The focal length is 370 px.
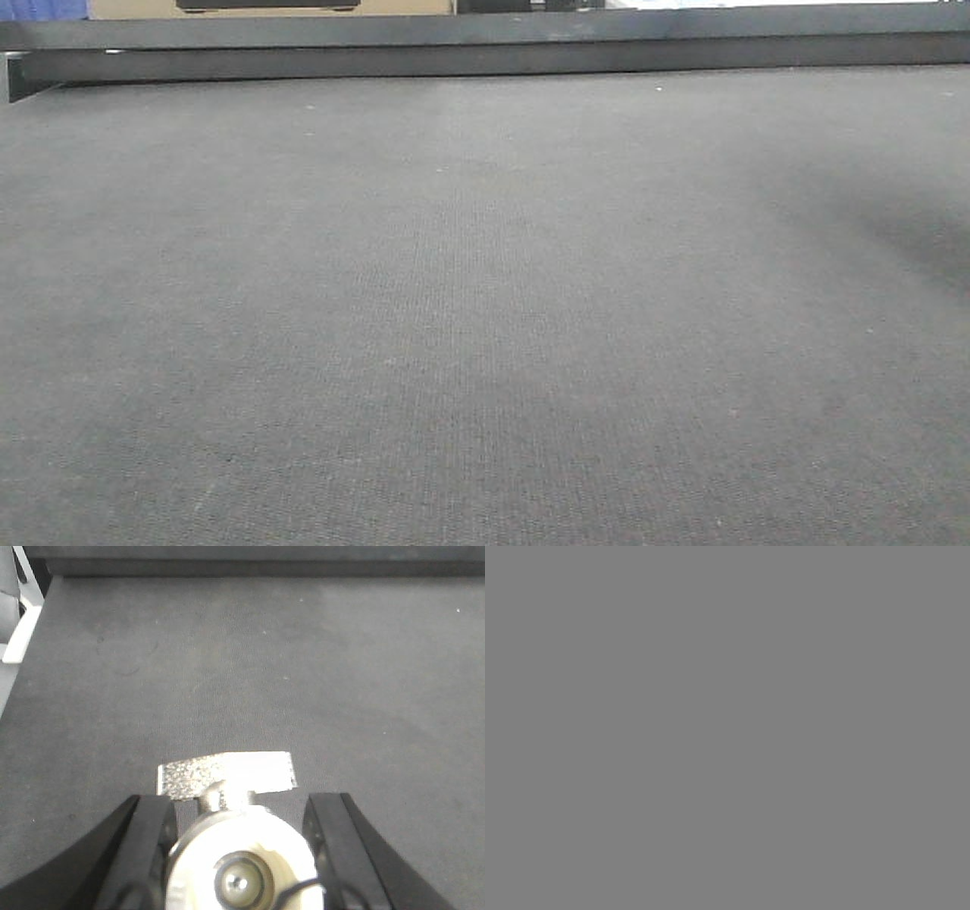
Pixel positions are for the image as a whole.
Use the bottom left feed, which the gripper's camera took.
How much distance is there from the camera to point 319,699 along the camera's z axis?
0.599 metres

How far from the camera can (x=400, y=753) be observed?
1.775 feet

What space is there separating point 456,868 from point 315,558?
62.2 centimetres

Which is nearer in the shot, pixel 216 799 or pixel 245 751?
pixel 216 799

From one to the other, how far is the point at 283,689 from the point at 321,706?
6.6cm

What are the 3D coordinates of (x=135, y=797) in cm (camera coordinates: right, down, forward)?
(-3.2, 2.7, 11.9)

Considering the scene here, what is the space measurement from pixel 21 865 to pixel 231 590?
1.974 ft

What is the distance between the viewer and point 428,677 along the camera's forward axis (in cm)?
64.4

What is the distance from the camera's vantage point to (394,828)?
18.40 inches

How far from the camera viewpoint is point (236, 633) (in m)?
0.696

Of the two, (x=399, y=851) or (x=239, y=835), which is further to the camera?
(x=399, y=851)

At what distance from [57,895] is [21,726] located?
549 mm

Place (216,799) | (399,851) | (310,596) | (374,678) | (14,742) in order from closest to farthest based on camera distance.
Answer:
(216,799), (399,851), (14,742), (374,678), (310,596)

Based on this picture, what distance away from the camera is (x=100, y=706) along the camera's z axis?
57.6cm

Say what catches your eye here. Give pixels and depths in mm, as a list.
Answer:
- valve (239, 857): 113 mm

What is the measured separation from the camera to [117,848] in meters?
0.095

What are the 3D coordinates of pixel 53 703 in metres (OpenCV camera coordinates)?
(-0.279, -0.012, 0.577)

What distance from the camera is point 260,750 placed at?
0.534 m
